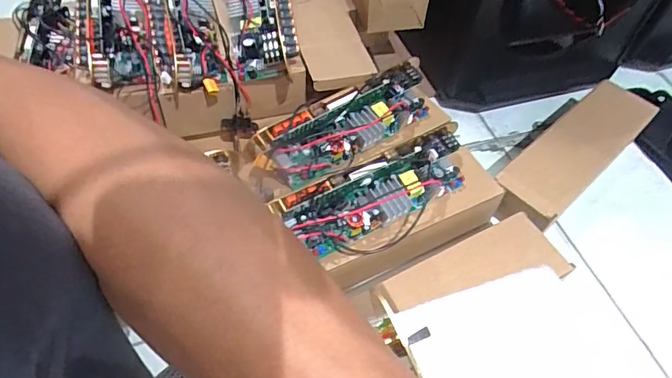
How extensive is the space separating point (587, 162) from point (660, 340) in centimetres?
23.8

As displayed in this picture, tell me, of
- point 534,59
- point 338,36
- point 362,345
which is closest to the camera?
point 362,345

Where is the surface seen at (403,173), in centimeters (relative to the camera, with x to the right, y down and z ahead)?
(8.1, -1.8, 56.2)

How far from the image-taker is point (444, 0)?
69.7 centimetres

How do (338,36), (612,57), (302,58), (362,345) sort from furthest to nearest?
(612,57)
(338,36)
(302,58)
(362,345)

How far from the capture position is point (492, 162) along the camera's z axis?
743mm

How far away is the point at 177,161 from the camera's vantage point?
14.7cm

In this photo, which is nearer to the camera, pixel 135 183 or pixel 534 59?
pixel 135 183

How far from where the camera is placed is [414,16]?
0.709 metres

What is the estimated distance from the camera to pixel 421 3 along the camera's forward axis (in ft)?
2.279

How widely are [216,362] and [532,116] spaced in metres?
0.790

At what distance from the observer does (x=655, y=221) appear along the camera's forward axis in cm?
68.8

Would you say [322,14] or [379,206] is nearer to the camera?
[379,206]

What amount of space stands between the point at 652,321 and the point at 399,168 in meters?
0.384

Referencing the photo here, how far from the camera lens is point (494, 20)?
70.0 centimetres

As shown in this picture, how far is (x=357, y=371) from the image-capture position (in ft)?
0.384

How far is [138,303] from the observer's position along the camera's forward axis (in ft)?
0.451

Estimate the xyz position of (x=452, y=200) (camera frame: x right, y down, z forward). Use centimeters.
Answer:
(15.0, 1.5, 59.8)

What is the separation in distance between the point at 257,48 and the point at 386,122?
0.629 ft

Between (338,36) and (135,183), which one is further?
(338,36)

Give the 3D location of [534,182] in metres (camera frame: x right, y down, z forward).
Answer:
(0.261, -0.008, 0.611)

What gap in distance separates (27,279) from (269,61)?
0.471 metres

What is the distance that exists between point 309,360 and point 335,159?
50.0 centimetres
